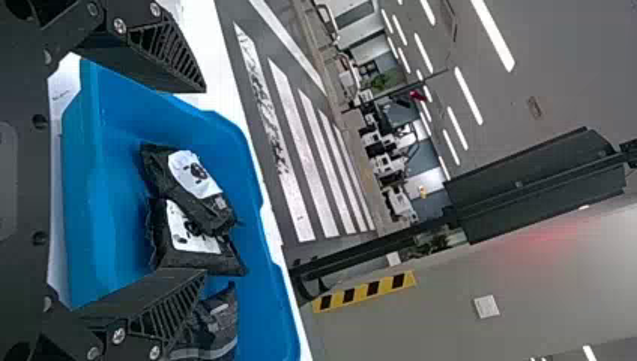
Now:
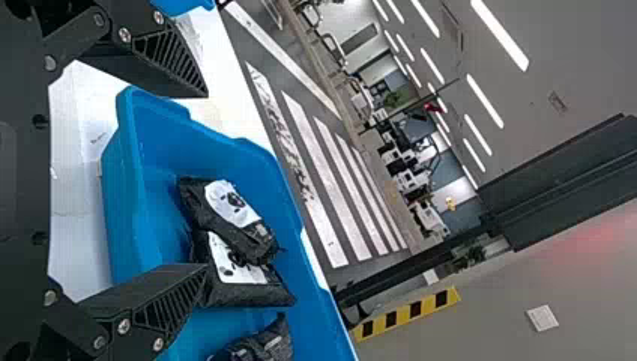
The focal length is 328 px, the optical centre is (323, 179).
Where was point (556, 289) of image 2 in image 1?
[503, 282]
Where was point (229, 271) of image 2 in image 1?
[183, 239]
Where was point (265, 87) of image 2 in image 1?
[251, 53]
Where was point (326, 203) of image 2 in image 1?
[300, 178]
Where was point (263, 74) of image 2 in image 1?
[251, 38]
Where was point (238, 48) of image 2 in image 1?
[222, 6]
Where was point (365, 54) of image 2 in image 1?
[359, 31]
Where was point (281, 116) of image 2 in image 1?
[265, 84]
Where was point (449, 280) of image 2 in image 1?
[409, 264]
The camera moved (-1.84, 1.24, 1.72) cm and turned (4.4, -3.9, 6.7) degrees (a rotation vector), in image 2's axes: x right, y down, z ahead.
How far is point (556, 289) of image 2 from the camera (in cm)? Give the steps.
Match in image 1: (503, 282)
Lens distortion: small
With the camera's turn undone = (503, 282) rotated by (-4.4, 3.9, -6.7) degrees = (552, 291)
Parallax in x = 552 - 556 = -4 px, too small to triangulate
Estimated depth ≈ 193.1 cm
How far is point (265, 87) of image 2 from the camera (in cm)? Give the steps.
Match in image 1: (251, 53)
Lens distortion: small
With the camera's turn undone = (251, 53) rotated by (-4.4, 3.9, -6.7) degrees = (263, 90)
Parallax in y = 90 - 87 = 3 px, too small to triangulate
Estimated depth ≈ 351.6 cm
